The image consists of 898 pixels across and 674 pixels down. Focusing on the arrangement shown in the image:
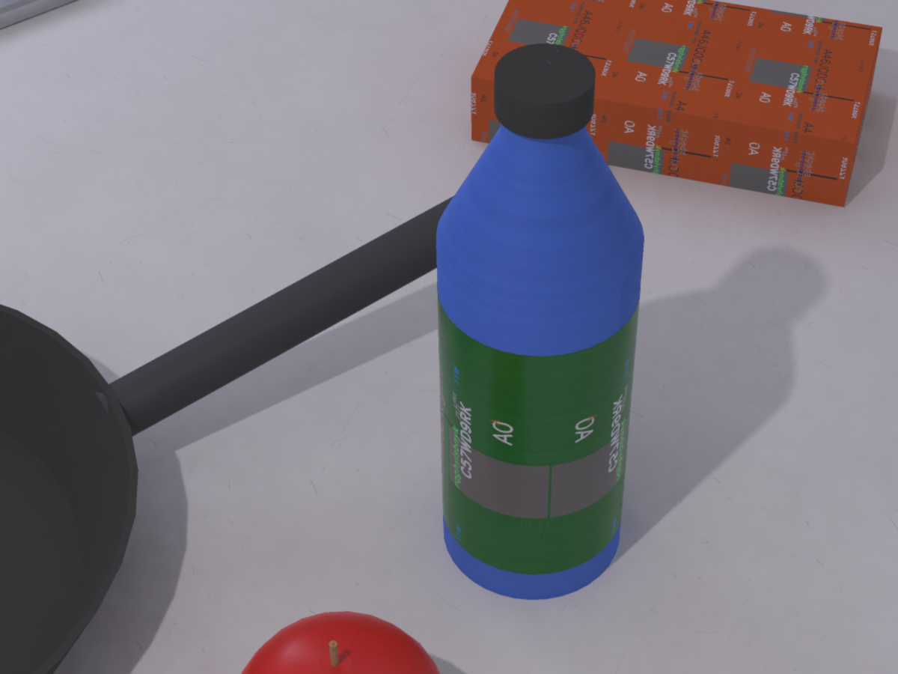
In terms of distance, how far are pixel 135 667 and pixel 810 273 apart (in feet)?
1.10

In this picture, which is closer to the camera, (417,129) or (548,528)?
(548,528)

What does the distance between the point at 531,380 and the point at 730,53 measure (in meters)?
0.31

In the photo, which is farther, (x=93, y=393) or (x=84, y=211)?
(x=84, y=211)

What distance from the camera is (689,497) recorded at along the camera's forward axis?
0.69m

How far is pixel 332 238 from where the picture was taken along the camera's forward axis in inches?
31.59

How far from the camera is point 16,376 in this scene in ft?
2.33

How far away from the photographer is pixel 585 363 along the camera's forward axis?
0.58 m

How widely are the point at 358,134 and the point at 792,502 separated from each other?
288 mm

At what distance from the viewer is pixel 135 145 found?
33.52 inches

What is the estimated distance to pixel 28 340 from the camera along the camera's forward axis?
70.3 centimetres

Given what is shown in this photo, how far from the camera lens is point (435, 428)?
2.363 feet

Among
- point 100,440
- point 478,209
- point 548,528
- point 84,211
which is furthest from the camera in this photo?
point 84,211

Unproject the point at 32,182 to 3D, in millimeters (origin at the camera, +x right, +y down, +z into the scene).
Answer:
(-192, -71, 833)

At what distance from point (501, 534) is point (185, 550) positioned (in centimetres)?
12.5

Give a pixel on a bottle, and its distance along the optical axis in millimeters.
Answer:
(536,338), 565 millimeters

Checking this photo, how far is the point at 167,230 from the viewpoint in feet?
2.65

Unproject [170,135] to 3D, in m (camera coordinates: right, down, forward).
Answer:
(-0.132, -0.096, 0.857)
